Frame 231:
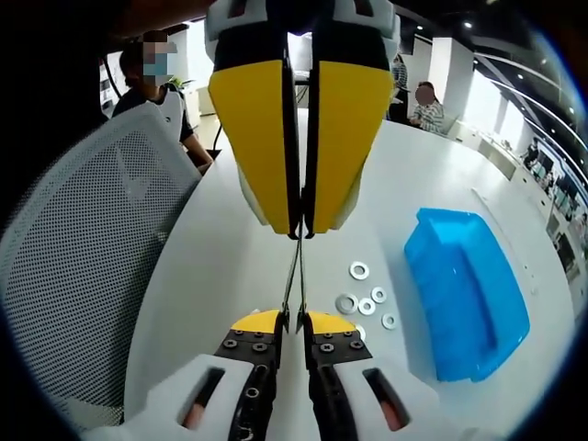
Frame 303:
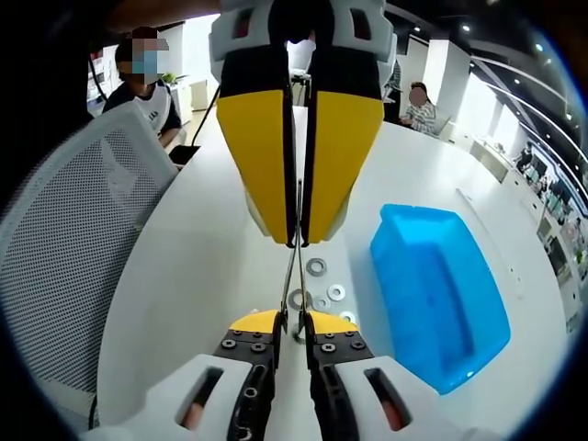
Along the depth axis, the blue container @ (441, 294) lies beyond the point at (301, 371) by 1.7 inches.
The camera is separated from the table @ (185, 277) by 6.1 inches.
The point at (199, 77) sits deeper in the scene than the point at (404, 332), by 109.2 inches.
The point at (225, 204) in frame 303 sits 8.8 inches from the camera.
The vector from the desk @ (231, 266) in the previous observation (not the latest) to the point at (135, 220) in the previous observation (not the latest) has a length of 5.3 inches.
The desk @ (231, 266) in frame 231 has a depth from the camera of 6.7 inches.
